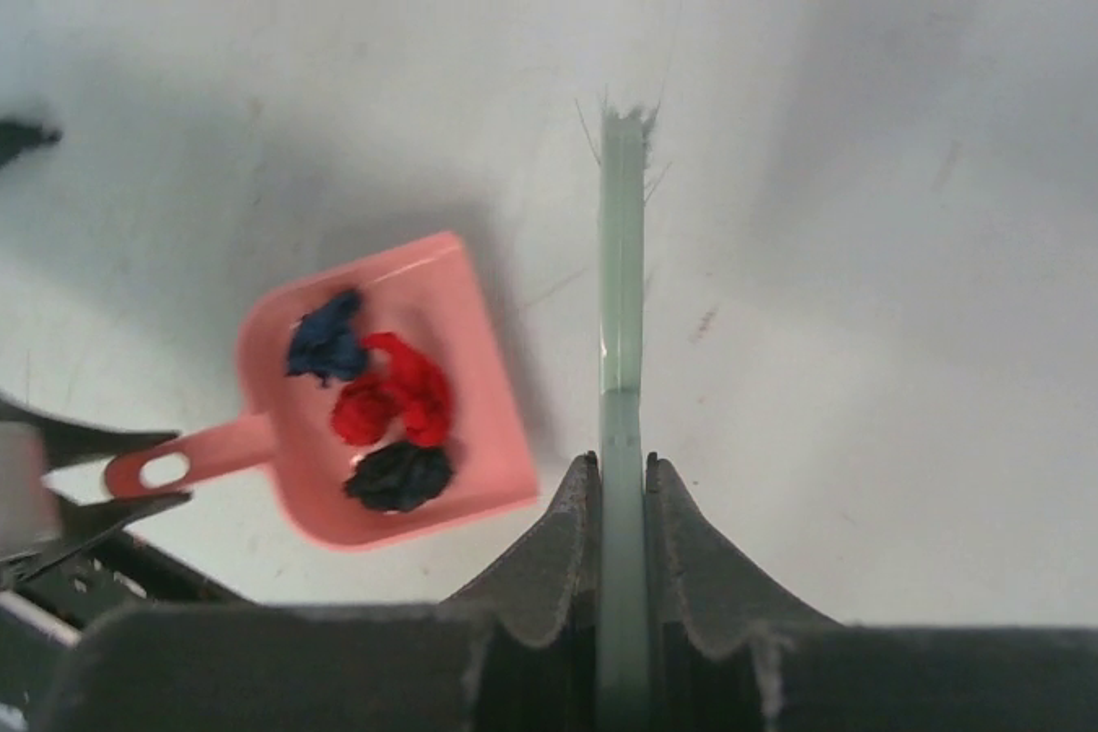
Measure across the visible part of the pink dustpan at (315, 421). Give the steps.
Real size ≈ 20.1 cm
Endpoints: (108, 486), (501, 363)
Apparent size = √((501 − 108)² + (486 − 363)²) = 412 px
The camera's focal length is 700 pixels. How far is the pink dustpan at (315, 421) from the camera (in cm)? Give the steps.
Distance from the camera = focal length × real size / apparent size = 700 × 20.1 / 412 = 34.2 cm
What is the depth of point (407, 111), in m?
0.381
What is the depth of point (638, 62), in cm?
36.2
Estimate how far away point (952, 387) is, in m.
0.352
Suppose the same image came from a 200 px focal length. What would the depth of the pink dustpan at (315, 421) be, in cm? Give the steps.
Distance from the camera = focal length × real size / apparent size = 200 × 20.1 / 412 = 9.8 cm
